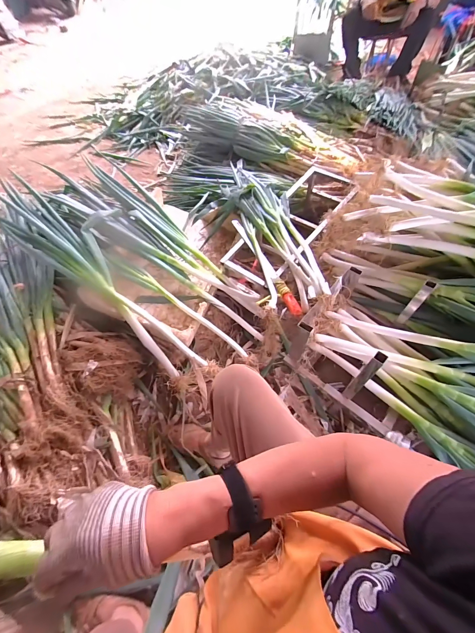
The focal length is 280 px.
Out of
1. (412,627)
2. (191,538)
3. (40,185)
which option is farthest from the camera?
(40,185)

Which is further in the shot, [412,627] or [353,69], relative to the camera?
[353,69]

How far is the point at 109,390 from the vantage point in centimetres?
87.5

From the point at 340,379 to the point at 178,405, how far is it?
1.828 ft

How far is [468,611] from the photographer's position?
0.15m

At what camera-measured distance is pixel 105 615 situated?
64.5 centimetres

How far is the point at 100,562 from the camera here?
0.740 feet

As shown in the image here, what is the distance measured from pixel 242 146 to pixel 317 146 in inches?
14.17

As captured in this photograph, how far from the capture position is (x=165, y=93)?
1750 mm

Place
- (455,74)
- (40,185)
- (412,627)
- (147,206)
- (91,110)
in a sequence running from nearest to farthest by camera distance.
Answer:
(412,627), (147,206), (455,74), (40,185), (91,110)

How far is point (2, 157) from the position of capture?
6.115 feet

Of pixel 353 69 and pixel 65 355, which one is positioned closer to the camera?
pixel 65 355

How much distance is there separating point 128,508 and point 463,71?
2042 millimetres

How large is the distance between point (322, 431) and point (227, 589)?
0.54 metres

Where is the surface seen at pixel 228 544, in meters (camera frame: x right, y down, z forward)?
(-0.009, 0.239, 0.294)

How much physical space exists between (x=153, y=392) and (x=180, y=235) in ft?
1.87

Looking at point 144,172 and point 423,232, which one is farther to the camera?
point 144,172

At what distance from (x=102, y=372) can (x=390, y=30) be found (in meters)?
2.00

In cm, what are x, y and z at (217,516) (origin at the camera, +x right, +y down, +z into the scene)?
(-1.9, 19.2, 26.8)

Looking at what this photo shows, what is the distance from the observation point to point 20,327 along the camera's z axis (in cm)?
90.7

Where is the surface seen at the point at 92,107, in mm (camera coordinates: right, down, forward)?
(-1046, -1512, 2029)

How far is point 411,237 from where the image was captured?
31.20 inches

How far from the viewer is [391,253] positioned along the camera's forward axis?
87.9 centimetres
